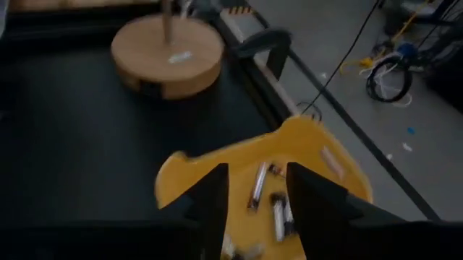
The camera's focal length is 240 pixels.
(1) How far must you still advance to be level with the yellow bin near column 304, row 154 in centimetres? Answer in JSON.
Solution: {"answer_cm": 11.7}
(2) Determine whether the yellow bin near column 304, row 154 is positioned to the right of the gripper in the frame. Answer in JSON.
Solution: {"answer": true}
